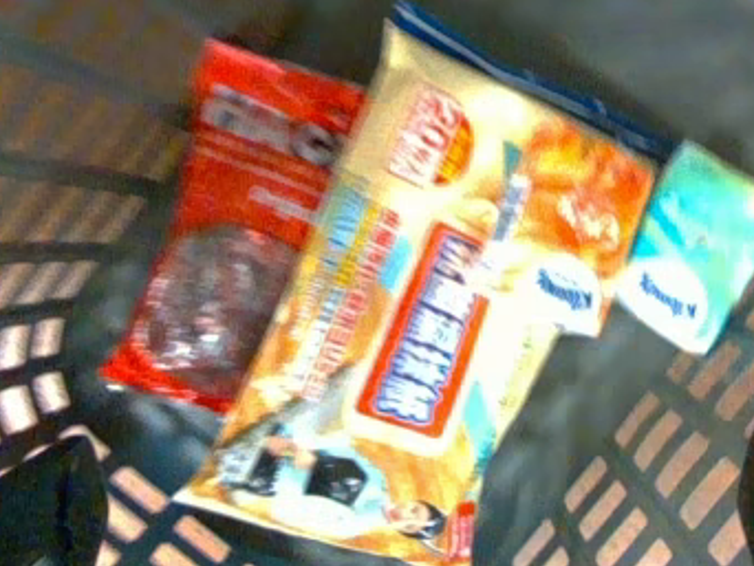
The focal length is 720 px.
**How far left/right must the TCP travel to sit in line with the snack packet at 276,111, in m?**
Roughly 0.062 m left.

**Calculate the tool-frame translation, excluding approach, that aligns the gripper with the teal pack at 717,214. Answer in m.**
Move the gripper 0.122 m right and 0.058 m down.

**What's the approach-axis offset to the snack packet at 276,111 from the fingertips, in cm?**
21.2 cm or so.

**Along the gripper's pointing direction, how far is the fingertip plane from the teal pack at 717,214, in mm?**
About 199 mm, forward only.

